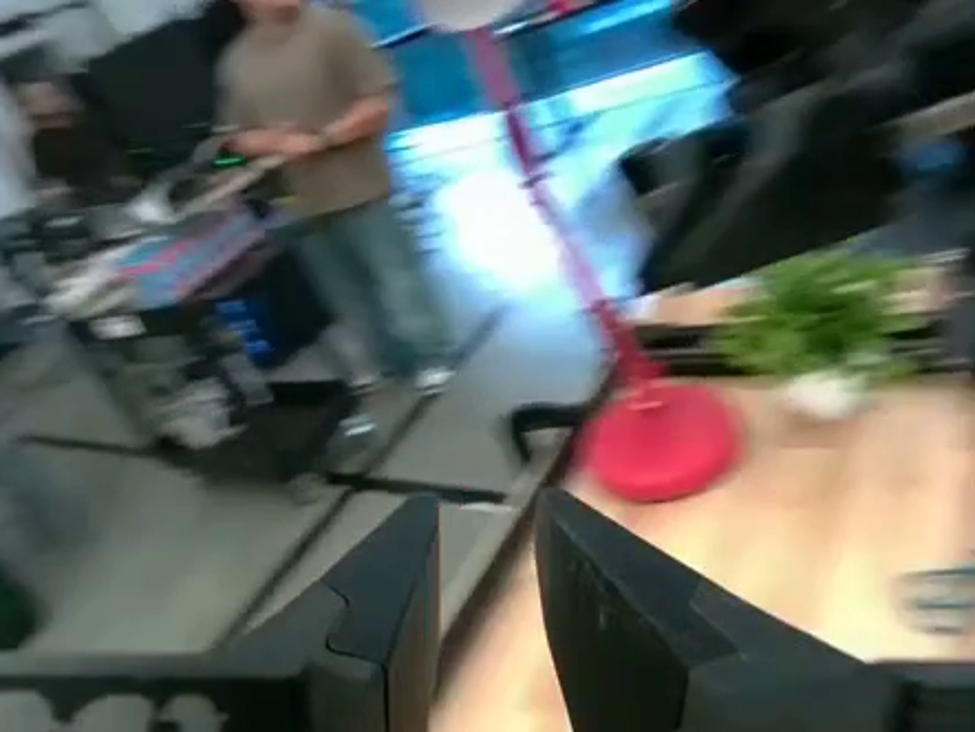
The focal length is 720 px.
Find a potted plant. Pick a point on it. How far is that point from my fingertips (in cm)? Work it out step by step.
Where the fingertips would meet: pixel (494, 524), depth ≈ 11.0 cm
Potted plant: pixel (808, 329), depth ≈ 57.7 cm
Forward = object depth - fingertip depth = 57.7 - 11.0 = 46.7 cm
Right of the fingertips ≈ 29.9 cm
Down from the fingertips ≈ -7.6 cm
Straight-line distance = √(forward² + right² + down²) = √(46.7² + 29.9² + (-7.6)²) = 56.0 cm
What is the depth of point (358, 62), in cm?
214.3
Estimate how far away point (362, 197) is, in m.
2.31
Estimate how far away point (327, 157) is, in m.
2.22
